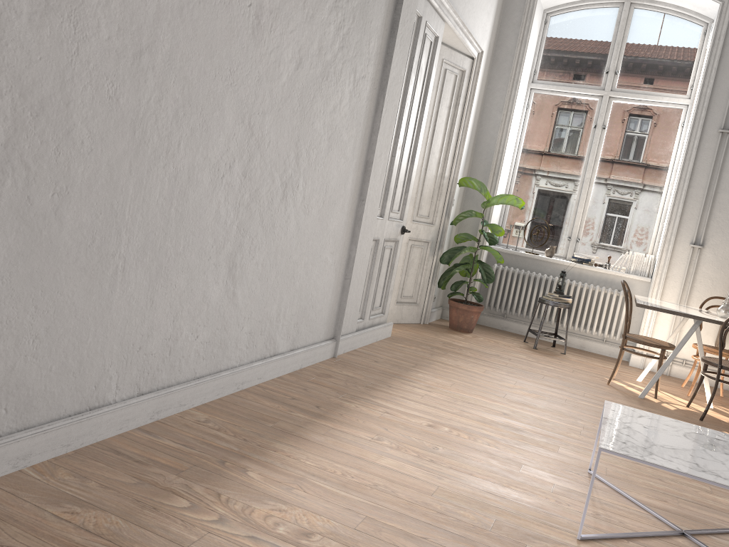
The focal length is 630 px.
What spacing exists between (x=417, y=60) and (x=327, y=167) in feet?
5.40

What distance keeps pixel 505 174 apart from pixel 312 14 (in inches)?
173

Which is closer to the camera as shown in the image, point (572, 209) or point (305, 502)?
point (305, 502)

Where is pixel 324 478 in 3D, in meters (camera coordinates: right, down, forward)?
(-0.17, 0.84, 2.65)

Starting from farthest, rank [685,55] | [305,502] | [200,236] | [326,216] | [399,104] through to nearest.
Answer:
[685,55] → [399,104] → [326,216] → [200,236] → [305,502]

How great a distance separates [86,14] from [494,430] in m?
2.92

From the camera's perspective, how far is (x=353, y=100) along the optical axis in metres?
4.13

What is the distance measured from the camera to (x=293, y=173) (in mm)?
3624

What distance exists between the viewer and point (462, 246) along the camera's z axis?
22.3 ft

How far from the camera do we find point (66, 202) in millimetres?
2223

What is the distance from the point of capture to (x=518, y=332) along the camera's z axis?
24.2 ft

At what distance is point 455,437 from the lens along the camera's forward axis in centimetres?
345

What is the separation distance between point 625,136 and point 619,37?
1095mm

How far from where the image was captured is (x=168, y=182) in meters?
2.68

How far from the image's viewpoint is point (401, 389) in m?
4.18

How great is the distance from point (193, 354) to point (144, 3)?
1593 mm

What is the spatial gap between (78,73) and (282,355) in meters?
2.20

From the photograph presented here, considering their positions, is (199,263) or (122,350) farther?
(199,263)

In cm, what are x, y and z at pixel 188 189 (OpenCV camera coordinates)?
(-78, -40, 281)

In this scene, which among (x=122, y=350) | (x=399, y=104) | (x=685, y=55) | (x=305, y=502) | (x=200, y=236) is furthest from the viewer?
(x=685, y=55)

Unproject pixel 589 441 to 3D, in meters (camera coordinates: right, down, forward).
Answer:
(1.36, 0.99, 3.82)

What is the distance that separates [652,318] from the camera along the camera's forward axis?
6.57m

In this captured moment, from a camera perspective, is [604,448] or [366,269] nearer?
[604,448]
